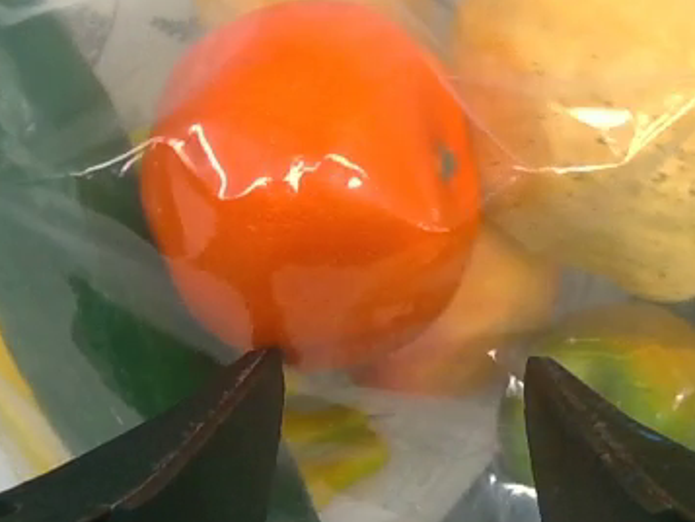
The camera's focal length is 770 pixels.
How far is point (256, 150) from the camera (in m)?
0.127
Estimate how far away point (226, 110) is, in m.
0.131
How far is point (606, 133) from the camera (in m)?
0.160
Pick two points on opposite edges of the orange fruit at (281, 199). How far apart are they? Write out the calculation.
Physical size ≈ 6.2 cm
Endpoints: (164, 254), (464, 114)
Size in pixels = √((464 − 164)² + (254 − 114)²) = 331 px
